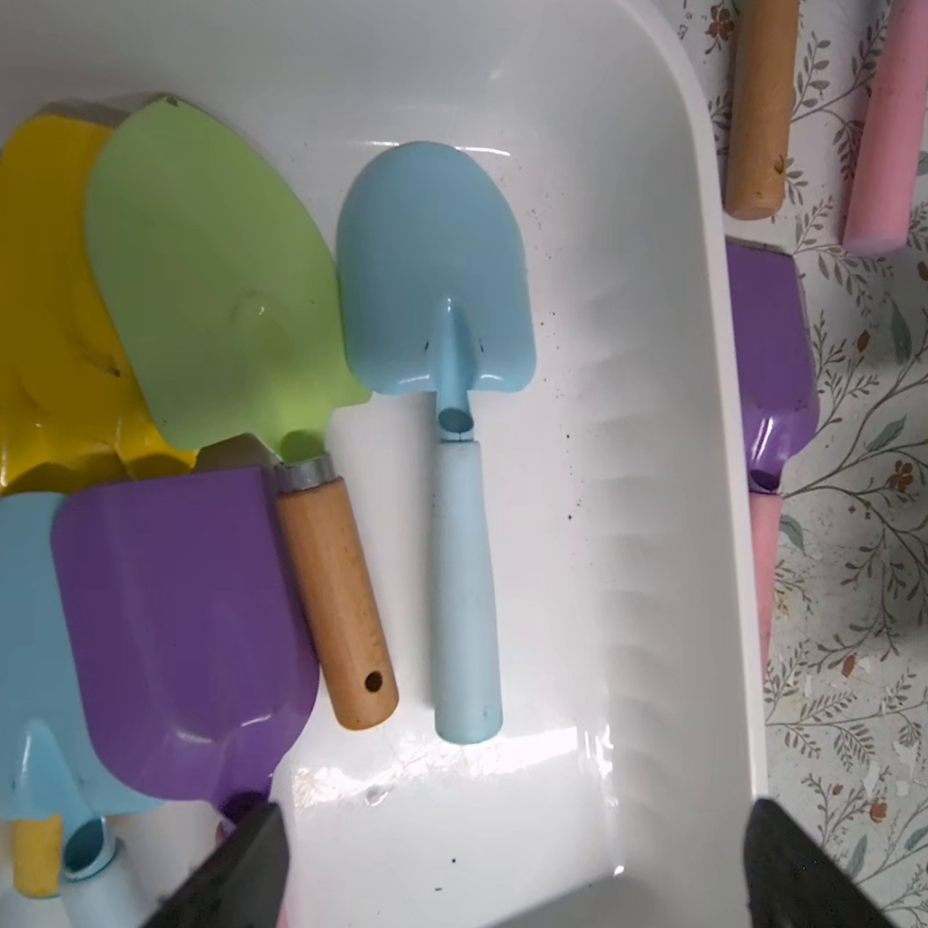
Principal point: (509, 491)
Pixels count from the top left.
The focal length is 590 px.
Estimate the position of the purple blade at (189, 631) with respect to the gripper's fingertips: three numbers x, y, z in millimeters, camera axes x right, y down, z forward.
(-90, -15, 69)
Where in 3D space is the pink handle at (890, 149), relative to the camera? Use the camera axes x right, y down, z forward and give the answer in millimeters.
(163, -141, 255)
